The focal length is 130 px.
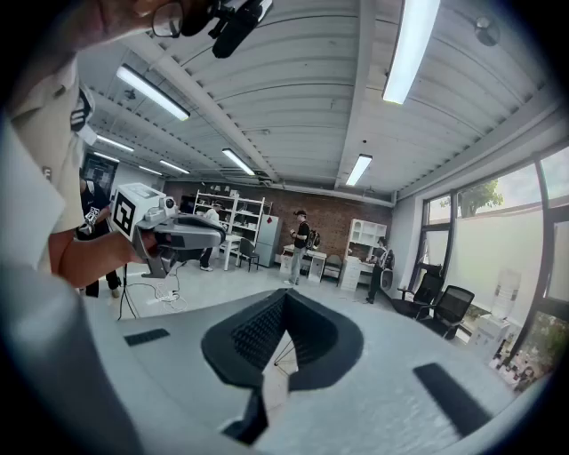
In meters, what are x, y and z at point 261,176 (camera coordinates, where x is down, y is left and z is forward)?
(-1.650, 0.773, 4.329)

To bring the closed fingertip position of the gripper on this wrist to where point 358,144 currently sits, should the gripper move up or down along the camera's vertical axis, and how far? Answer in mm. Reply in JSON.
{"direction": "up", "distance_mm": 1433}

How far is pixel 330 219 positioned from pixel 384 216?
1.77 meters

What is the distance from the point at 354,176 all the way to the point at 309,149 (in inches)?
41.29

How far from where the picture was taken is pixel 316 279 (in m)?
3.59

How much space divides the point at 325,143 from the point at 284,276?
3.28 m

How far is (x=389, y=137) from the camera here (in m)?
1.49

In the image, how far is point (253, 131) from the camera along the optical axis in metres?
2.19

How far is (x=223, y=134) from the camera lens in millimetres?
2378

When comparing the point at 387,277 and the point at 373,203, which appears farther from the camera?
the point at 373,203

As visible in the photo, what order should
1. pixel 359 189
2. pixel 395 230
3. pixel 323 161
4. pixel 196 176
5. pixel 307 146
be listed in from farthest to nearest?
pixel 196 176 > pixel 359 189 > pixel 395 230 > pixel 323 161 > pixel 307 146

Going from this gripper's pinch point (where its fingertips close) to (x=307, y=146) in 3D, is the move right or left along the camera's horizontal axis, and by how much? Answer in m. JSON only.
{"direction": "right", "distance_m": 0.448}

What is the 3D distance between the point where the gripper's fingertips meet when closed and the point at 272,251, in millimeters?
4007

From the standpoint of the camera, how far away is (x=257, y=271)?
3462mm

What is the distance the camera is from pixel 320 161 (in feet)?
9.42

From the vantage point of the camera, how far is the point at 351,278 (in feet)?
10.51

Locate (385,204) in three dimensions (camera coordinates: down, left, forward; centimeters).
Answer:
(-61.6, -300.8, 345.3)

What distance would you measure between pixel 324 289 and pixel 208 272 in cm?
275.7

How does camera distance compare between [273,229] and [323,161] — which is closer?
[323,161]

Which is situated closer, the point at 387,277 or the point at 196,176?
the point at 387,277

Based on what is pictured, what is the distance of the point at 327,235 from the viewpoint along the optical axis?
13.450 feet

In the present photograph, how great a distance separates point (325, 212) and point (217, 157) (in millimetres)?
3792

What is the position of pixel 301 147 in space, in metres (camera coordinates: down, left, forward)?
(-1.580, -0.342, 2.472)

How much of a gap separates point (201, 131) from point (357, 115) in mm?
2972

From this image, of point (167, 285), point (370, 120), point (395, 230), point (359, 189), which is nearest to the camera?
point (370, 120)

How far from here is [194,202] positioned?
16.490 ft

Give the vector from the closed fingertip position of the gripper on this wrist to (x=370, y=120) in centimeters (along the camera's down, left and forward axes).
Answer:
(-146.6, -115.5, 124.3)
